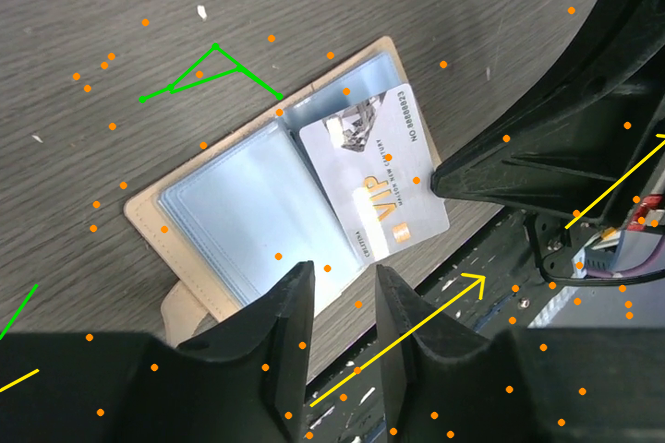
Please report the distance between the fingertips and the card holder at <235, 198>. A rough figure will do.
6 cm.
